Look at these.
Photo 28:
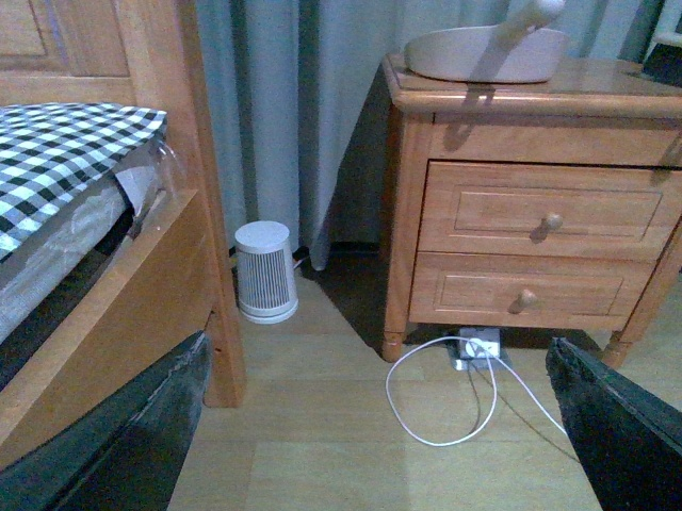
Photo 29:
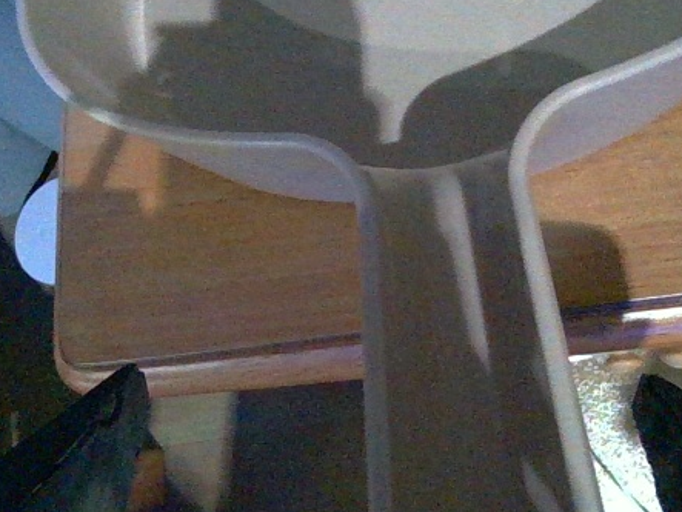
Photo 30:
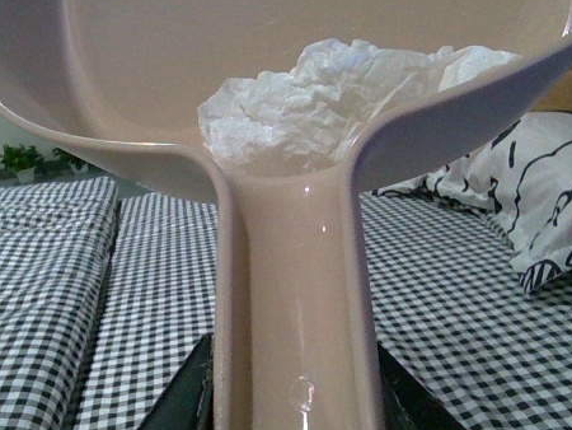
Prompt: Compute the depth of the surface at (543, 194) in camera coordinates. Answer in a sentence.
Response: The depth of the surface at (543, 194) is 0.802 m.

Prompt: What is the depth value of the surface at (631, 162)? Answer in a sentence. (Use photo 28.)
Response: Measured from the camera, the surface at (631, 162) is 0.584 m away.

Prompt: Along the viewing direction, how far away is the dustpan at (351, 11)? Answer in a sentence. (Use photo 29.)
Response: Along the camera's viewing axis, the dustpan at (351, 11) is 0.205 m out.

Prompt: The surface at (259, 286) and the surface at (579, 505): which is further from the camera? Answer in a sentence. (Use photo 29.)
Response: Between the surface at (259, 286) and the surface at (579, 505), the object deeper in the scene is the surface at (259, 286).

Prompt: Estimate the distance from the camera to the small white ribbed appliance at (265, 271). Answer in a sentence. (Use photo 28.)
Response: From the lens, the small white ribbed appliance at (265, 271) is about 0.893 m away.

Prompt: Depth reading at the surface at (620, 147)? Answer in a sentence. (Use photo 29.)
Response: The distance between the lens and the surface at (620, 147) is 0.171 m.

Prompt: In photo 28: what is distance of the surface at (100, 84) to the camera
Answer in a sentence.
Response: The camera sees the surface at (100, 84) at a depth of 0.458 m.

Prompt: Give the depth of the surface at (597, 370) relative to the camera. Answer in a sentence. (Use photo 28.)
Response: The distance from the camera to the surface at (597, 370) is 0.085 m.

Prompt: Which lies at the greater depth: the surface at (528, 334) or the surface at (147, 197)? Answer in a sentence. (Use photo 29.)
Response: Of the surface at (528, 334) and the surface at (147, 197), the more remote from the camera is the surface at (147, 197).

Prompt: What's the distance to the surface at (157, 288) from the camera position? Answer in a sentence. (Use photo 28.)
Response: The picture puts the surface at (157, 288) at a depth of 0.399 m.

